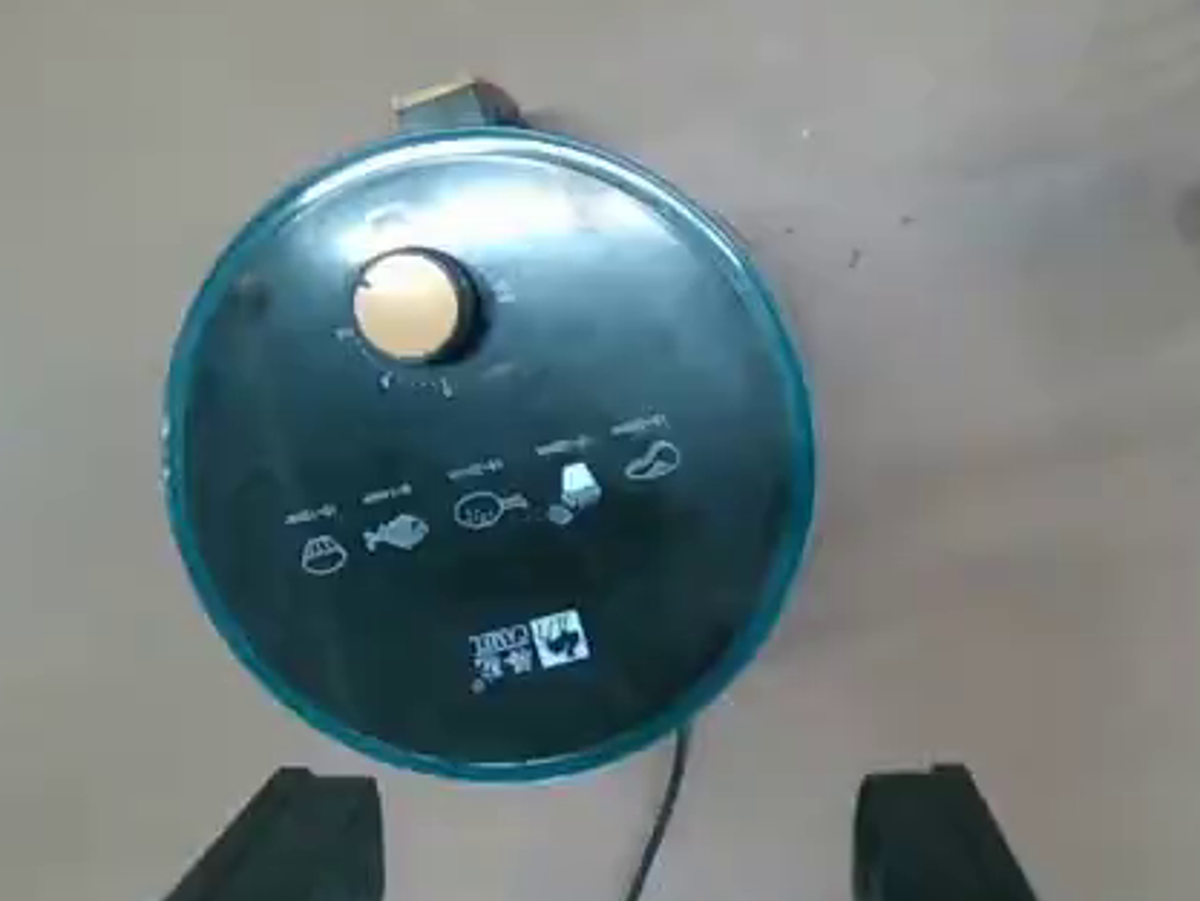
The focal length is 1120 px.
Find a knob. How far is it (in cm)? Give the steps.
Pixel: (415, 297)
Endpoints: (355, 305), (476, 305)
Span in the image = 476 − 355 = 121 px
True span ≈ 3.5 cm
Depth = focal length × true span ÷ span in the image = 1120 × 3.5 ÷ 121 = 32.4 cm
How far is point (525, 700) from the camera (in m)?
0.358
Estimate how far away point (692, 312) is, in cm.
34.0
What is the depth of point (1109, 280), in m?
0.585
